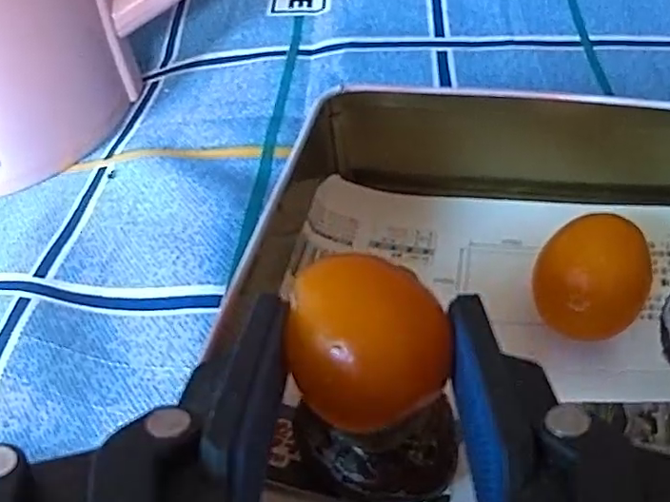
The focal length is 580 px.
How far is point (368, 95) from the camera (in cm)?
19.5
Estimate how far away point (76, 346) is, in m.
0.167
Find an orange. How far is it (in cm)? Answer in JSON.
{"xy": [369, 337], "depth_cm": 10.2}
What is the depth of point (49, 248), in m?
0.203
